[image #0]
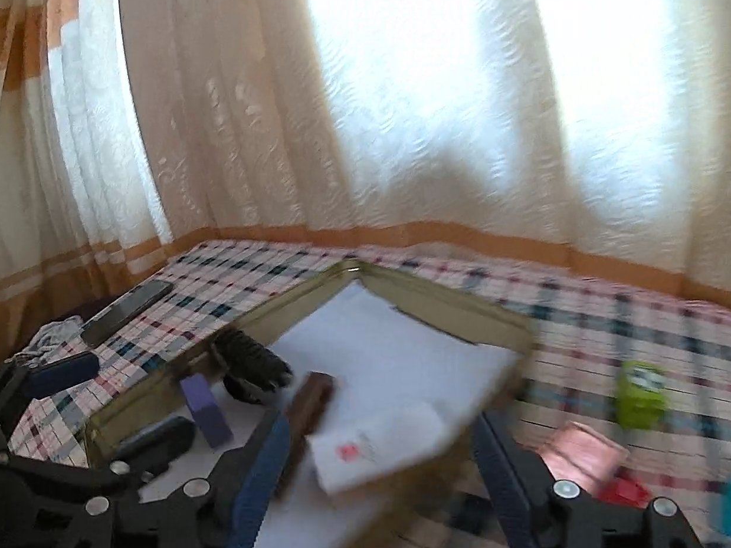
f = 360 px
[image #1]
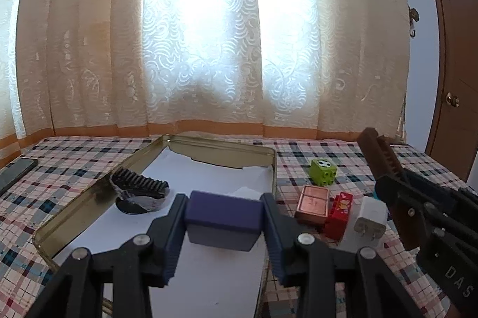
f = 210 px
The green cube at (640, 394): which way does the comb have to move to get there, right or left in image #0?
right

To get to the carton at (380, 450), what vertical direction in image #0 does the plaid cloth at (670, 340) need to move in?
down

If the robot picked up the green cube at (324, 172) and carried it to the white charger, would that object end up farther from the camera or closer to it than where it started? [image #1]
closer

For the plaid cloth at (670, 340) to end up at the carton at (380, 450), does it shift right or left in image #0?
left

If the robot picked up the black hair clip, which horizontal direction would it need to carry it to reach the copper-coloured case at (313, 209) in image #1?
right

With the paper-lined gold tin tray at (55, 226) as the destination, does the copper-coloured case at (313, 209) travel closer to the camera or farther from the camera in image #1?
closer

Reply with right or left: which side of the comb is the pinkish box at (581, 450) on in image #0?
right

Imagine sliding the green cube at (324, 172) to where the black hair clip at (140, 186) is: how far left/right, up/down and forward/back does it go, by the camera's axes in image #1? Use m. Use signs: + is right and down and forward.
-0.25, +0.00, -0.09

